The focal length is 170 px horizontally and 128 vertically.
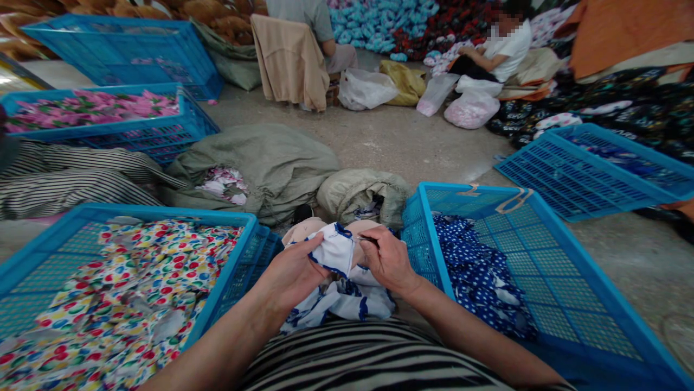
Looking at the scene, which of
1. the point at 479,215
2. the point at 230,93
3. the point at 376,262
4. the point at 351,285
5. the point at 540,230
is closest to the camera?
the point at 376,262

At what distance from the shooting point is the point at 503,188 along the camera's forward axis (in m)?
0.679

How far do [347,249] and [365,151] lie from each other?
1.230 meters

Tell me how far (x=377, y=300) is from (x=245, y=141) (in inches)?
42.79

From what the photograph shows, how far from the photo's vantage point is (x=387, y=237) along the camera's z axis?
0.234 m

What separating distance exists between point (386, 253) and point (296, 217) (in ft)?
2.490

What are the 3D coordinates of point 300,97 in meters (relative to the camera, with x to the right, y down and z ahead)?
(-0.412, -1.066, 1.344)

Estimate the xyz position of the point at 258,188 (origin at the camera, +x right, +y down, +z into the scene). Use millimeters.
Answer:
(-436, -59, 787)

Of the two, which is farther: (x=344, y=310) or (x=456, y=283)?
(x=456, y=283)

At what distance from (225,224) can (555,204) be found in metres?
1.980

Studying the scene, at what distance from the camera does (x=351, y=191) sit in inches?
29.06

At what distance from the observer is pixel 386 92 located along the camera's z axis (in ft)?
4.948

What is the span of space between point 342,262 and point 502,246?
0.920 m

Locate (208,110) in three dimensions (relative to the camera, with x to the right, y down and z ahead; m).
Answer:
(-1.227, -0.993, 1.438)

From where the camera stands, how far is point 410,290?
0.786ft

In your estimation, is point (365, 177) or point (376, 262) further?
point (365, 177)

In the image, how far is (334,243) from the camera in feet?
0.795

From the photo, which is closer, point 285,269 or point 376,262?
point 285,269

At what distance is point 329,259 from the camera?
24.1 cm

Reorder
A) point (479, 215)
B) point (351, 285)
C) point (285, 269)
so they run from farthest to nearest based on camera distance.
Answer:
point (479, 215)
point (351, 285)
point (285, 269)

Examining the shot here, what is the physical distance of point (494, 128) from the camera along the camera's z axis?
1.709 metres

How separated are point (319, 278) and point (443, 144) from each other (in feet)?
5.677

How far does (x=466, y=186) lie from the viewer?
2.157ft
